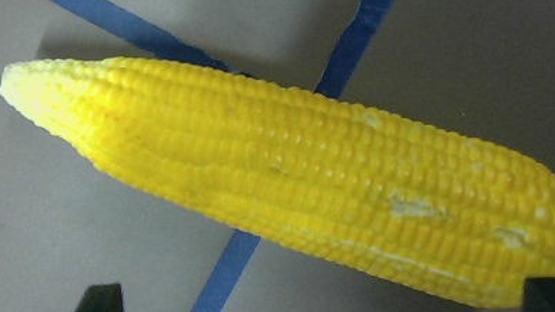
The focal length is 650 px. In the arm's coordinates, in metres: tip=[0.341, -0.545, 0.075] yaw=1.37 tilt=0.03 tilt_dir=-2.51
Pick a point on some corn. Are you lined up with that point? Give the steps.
Corn: at (292, 170)
Spot straight below the gripper: (312, 243)
Error right in the image ≈ -0.006 m
Error up in the image ≈ 0.022 m
Image right, in the arm's axes = (cos(yaw), sin(yaw)) = (cos(1.37), sin(1.37)) = (0.199, 0.980)
Image up, in the arm's axes = (-sin(yaw), cos(yaw)) = (-0.980, 0.199)
Move = error right * image right + error up * image up = -0.006 * (0.199, 0.980) + 0.022 * (-0.980, 0.199) = (-0.023, -0.002) m
Goal = tip + move = (0.341, -0.545) + (-0.023, -0.002) = (0.318, -0.547) m
Distance to move = sqrt((-0.023)^2 + (-0.002)^2) = 0.023 m
Lined up (within 0.02 m)? 0.023 >= 0.02, so no
